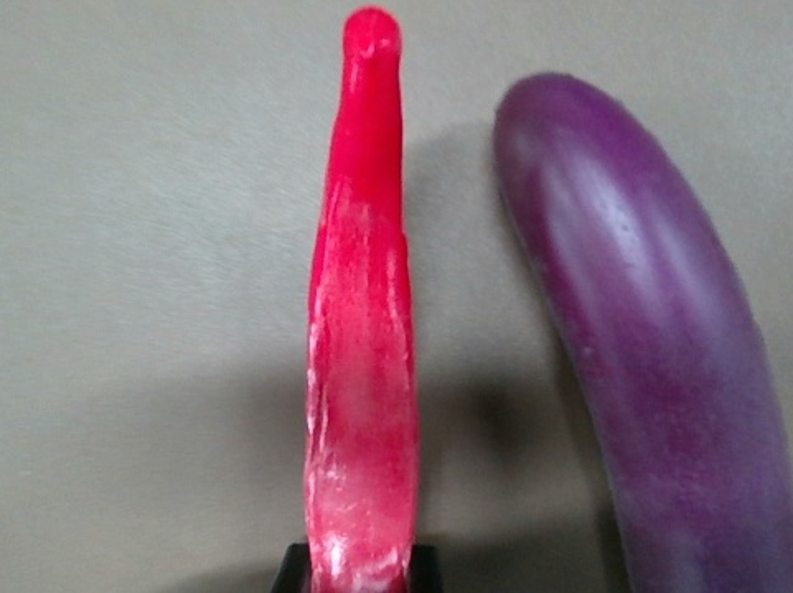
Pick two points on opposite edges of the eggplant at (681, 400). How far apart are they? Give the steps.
Real size ≈ 3.9 cm
Edges: (596, 426), (771, 373)
Apparent size = √((771 − 596)² + (426 − 373)²) = 183 px
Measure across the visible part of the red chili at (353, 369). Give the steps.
Real size ≈ 2.2 cm
Edges: (308, 368), (412, 371)
Apparent size = √((412 − 308)² + (371 − 368)²) = 104 px
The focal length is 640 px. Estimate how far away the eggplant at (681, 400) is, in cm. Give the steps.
Distance = focal length × real size ÷ apparent size = 640 × 3.9 ÷ 183 = 13.6 cm
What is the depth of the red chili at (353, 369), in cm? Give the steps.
Distance = focal length × real size ÷ apparent size = 640 × 2.2 ÷ 104 = 13.5 cm
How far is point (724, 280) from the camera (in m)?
0.13
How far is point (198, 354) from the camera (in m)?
0.16
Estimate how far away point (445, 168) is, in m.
0.16
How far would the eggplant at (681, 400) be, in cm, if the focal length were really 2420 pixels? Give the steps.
Distance = focal length × real size ÷ apparent size = 2420 × 3.9 ÷ 183 = 51.6 cm
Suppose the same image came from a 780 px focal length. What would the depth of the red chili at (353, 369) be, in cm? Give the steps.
Distance = focal length × real size ÷ apparent size = 780 × 2.2 ÷ 104 = 16.5 cm
